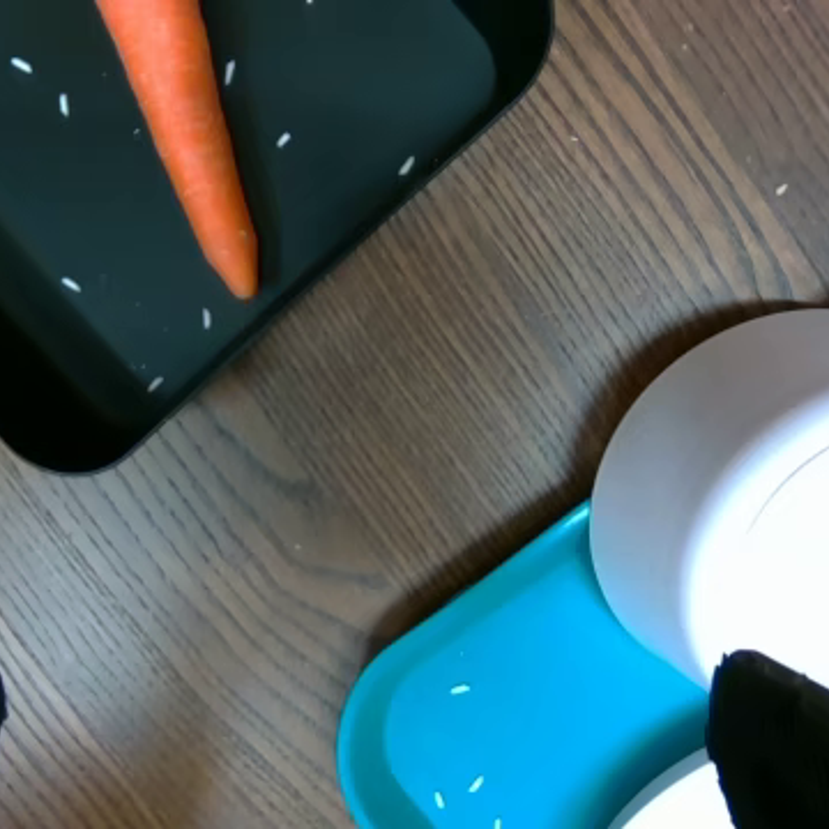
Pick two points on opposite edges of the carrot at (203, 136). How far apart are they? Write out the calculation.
Actual span ≈ 2.1 cm
Endpoints: (159, 155), (227, 127)
Span in pixels = √((227 − 159)² + (155 − 127)²) = 74 px
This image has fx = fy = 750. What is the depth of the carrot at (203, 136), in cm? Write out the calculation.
Depth = focal length × actual span ÷ span in pixels = 750 × 2.1 ÷ 74 = 21.3 cm
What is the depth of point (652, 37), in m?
0.216
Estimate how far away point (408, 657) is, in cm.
23.9
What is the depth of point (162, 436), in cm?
24.6
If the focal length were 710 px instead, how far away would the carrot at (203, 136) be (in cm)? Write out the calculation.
Depth = focal length × actual span ÷ span in pixels = 710 × 2.1 ÷ 74 = 20.1 cm
